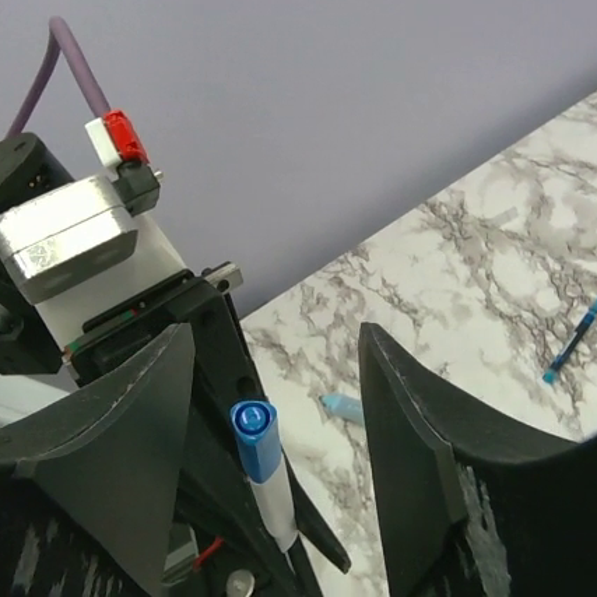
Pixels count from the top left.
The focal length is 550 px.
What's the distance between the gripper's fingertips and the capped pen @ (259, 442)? 1.1 inches
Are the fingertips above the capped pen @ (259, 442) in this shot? yes
